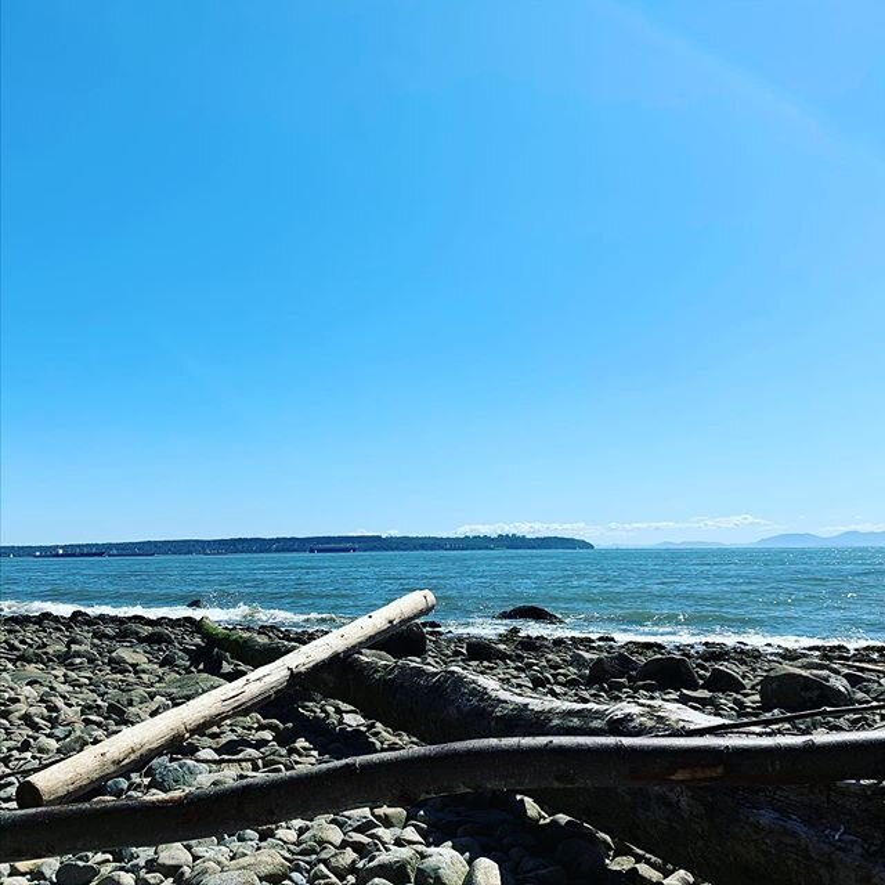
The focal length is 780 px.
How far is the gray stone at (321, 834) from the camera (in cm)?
447.5
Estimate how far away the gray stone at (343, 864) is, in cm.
414.6
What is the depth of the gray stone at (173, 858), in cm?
416.0
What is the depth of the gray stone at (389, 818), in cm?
482.4
